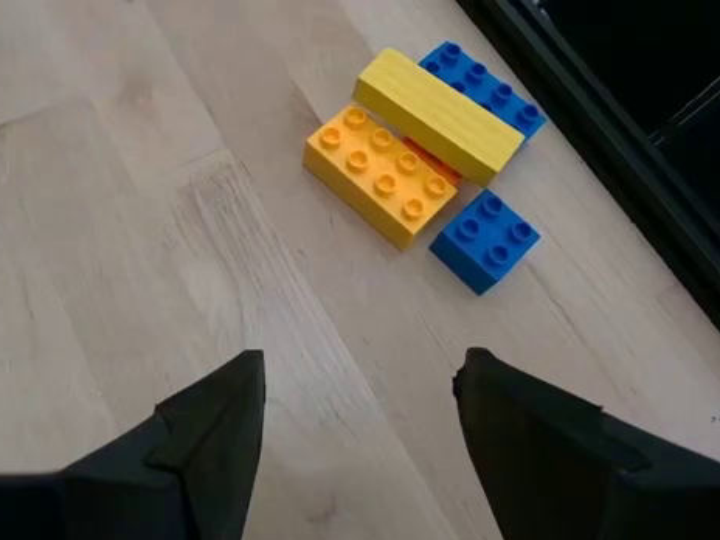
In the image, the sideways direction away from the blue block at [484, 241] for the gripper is left.
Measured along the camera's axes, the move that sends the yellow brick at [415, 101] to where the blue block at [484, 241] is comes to 3.0 centimeters to the right, 5.9 centimeters down and 0.2 centimeters forward.
